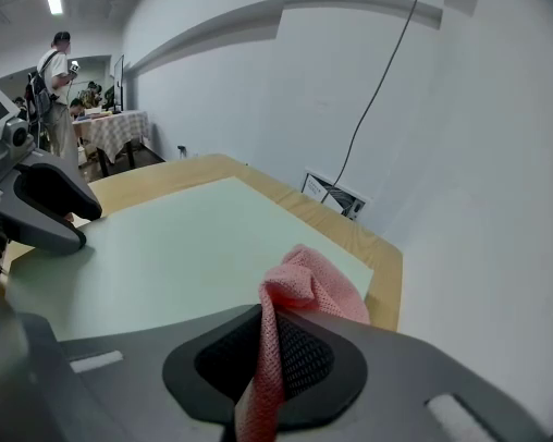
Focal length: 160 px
### depth of pixel x=377, y=210
I need it in metres.
0.593 m

### depth of the pale green flat rectangular board at pixel x=173, y=245
I need it in metres.
0.132 m

### depth of pixel x=263, y=215
I need it in metres.
0.196 m

### depth of pixel x=370, y=188
I need it in metres.
0.596 m

